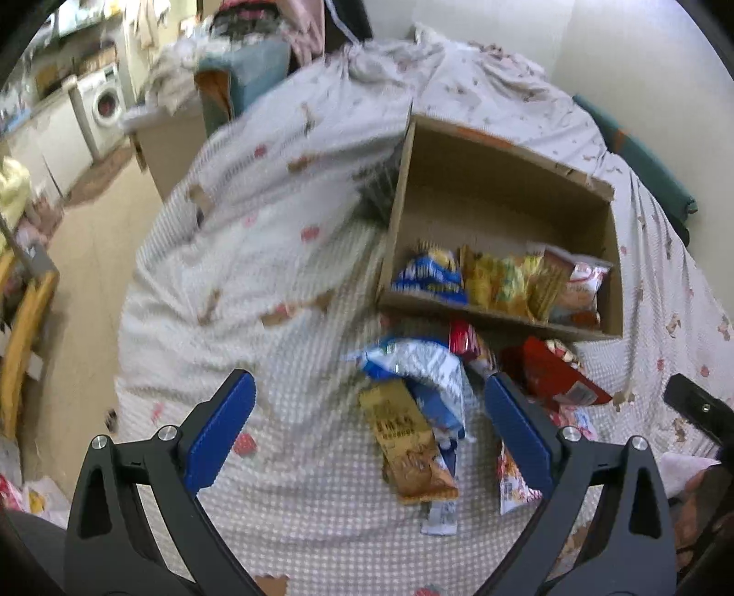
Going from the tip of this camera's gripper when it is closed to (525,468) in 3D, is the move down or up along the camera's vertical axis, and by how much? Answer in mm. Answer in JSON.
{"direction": "down", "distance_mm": 18}

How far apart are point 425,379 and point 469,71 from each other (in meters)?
1.240

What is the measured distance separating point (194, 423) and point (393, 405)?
0.169m

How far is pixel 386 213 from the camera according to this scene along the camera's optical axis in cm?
34.5

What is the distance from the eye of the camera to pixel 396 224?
8.80 inches

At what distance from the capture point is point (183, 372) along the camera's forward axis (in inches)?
8.66

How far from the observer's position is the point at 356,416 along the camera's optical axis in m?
0.225

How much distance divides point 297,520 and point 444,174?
392 mm

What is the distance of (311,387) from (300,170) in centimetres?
30.8

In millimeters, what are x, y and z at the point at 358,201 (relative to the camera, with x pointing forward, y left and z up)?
(372, 14, 126)

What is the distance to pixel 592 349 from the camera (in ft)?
0.947

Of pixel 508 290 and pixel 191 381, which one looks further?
pixel 508 290

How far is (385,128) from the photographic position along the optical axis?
46.5cm

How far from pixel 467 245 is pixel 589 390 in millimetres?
217

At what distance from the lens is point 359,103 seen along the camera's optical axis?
2.060 feet

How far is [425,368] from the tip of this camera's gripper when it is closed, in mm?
66

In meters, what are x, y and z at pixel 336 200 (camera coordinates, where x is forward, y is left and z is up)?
(0.377, 0.046, 0.131)

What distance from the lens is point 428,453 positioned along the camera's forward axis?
18.3 cm

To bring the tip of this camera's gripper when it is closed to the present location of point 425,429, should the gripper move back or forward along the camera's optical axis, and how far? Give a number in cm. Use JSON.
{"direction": "forward", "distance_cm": 6.2}

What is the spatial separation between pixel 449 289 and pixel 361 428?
0.144 meters

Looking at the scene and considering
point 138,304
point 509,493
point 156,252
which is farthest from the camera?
point 156,252

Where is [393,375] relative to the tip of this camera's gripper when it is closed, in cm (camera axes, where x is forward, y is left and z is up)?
(5.6, -1.7, -2.1)

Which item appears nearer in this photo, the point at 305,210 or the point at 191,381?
the point at 191,381

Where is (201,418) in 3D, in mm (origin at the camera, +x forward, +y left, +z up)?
(70, 52, -39)

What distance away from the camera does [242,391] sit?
3.70 inches

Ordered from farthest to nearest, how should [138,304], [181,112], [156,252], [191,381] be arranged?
[181,112]
[156,252]
[138,304]
[191,381]

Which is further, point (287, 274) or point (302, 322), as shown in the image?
point (287, 274)
